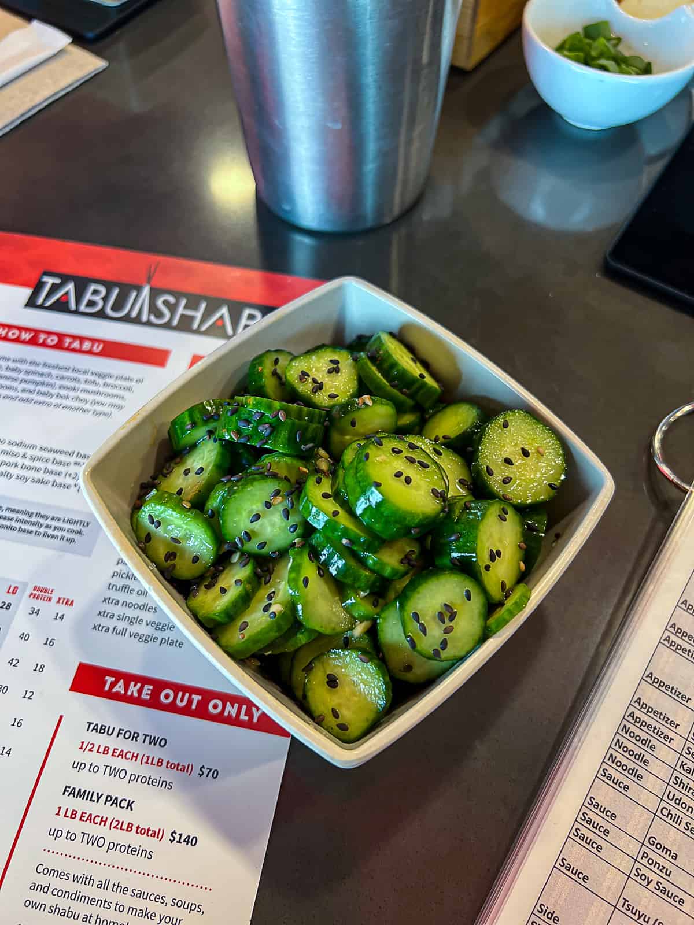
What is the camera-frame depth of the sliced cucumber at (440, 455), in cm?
25.4
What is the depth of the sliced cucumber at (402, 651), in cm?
22.5
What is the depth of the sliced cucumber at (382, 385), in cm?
26.3
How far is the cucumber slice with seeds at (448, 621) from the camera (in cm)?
21.2
